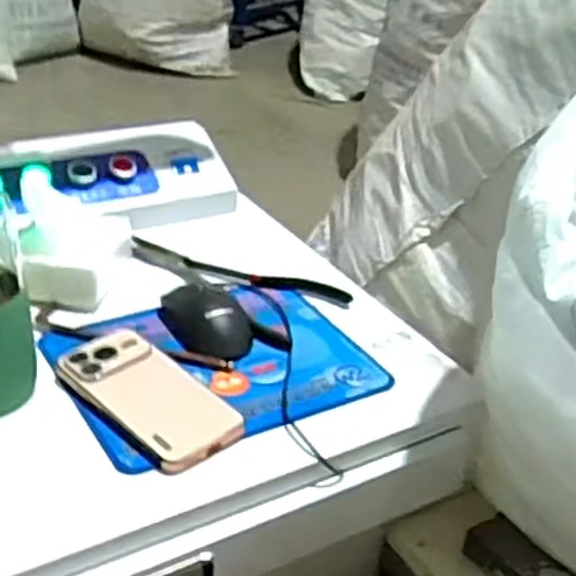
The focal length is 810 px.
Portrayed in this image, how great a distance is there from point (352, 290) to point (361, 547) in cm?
25.1

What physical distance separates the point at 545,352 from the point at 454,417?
17.5 cm

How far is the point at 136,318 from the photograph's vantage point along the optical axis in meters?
0.75

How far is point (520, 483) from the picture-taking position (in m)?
0.64

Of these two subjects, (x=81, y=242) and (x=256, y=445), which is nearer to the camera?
(x=256, y=445)

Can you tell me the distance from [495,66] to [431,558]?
1.993ft

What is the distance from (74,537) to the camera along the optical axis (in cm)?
52.7

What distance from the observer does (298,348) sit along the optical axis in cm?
72.1

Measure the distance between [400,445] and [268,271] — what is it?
25.5 cm

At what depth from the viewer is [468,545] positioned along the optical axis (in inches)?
25.93

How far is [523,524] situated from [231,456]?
256mm

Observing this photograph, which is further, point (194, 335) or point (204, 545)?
point (194, 335)

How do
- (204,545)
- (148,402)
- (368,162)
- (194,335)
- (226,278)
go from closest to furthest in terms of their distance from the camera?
(204,545), (148,402), (194,335), (226,278), (368,162)

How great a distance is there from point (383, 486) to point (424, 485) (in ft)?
0.15

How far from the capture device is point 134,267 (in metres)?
0.81

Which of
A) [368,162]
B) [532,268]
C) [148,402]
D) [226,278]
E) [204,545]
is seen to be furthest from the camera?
[368,162]

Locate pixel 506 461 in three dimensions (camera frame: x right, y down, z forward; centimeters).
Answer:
(18.0, 14.3, 64.8)

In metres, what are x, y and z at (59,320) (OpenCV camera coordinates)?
(-0.209, 0.033, 0.750)

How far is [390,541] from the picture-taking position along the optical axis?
0.68 meters

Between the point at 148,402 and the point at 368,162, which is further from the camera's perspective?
the point at 368,162

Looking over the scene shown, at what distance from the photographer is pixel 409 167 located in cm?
106.7

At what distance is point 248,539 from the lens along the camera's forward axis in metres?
0.58

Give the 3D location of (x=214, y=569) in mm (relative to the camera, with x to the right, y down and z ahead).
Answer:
(-55, 208, 573)
